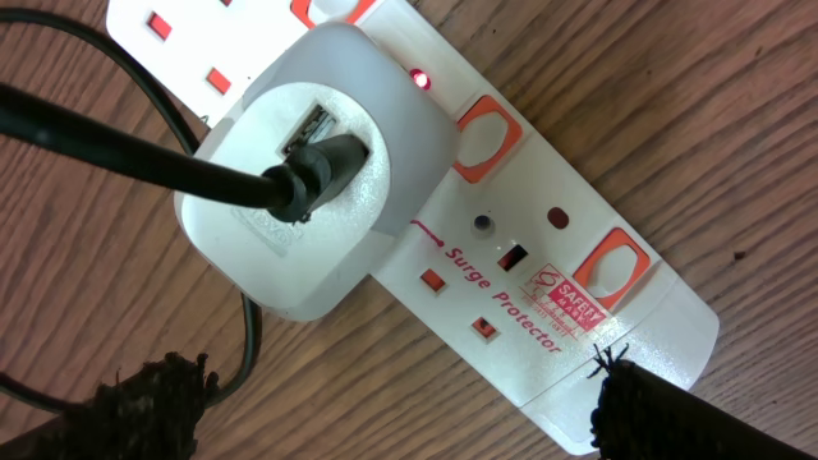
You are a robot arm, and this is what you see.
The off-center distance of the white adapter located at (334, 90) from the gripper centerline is 1.4 centimeters left.
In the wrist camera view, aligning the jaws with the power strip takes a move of 3.3 centimeters right and 1.0 centimeters up.
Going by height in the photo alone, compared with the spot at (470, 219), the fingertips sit lower.
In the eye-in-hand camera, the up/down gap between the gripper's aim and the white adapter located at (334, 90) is 6.2 centimeters up.
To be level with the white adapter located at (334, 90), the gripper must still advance 1.5 centimeters.
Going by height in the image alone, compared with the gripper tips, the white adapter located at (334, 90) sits higher.
